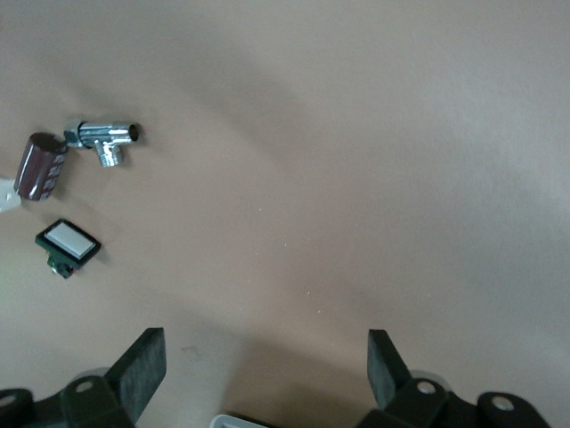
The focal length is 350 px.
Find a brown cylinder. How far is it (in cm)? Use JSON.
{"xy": [44, 156], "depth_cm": 29.9}
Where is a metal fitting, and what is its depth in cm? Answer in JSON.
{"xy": [109, 135], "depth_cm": 28.8}
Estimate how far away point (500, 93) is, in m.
0.247
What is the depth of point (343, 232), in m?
0.315
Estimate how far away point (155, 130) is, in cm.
30.0
